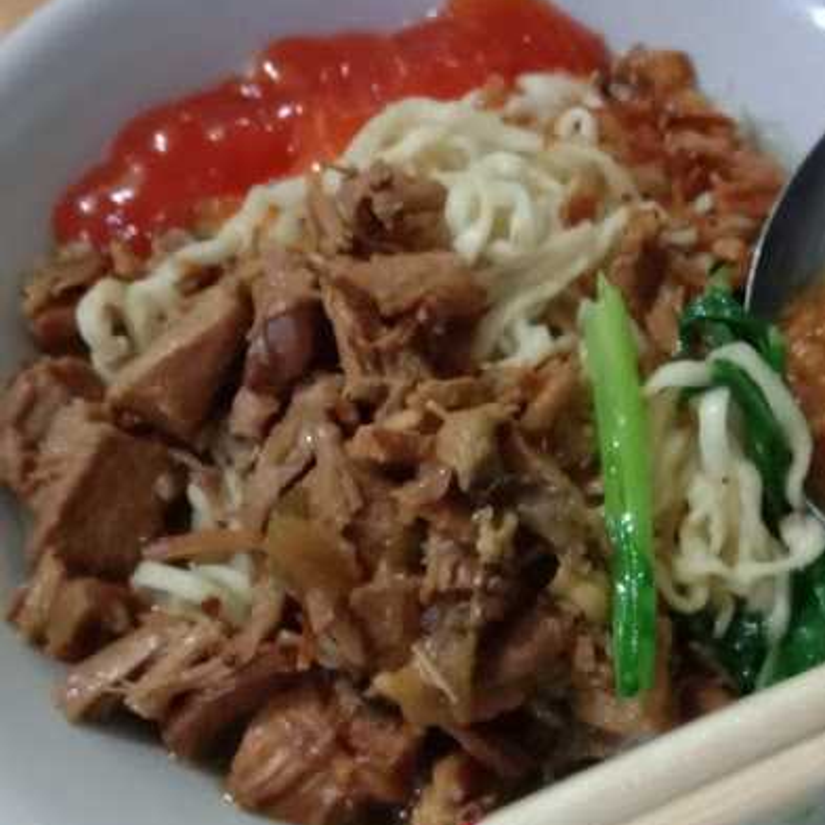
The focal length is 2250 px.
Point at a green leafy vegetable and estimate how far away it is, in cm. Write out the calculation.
Position in the image: (624, 481)
Edges: (603, 276), (641, 691)
Size in the image = sqrt((641 - 603)^2 + (691 - 276)^2) = 417 px
True size: about 5.7 cm
Depth = focal length * true size / size in the image = 2250 * 5.7 / 417 = 30.8 cm
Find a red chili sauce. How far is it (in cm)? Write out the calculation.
Position in the image: (322, 97)
Edges: (53, 223), (548, 1)
Size in the image = sqrt((548 - 53)^2 + (223 - 1)^2) = 543 px
True size: about 8.5 cm
Depth = focal length * true size / size in the image = 2250 * 8.5 / 543 = 35.2 cm
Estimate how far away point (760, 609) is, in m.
0.319
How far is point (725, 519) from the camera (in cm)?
32.4
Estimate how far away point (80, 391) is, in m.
0.329
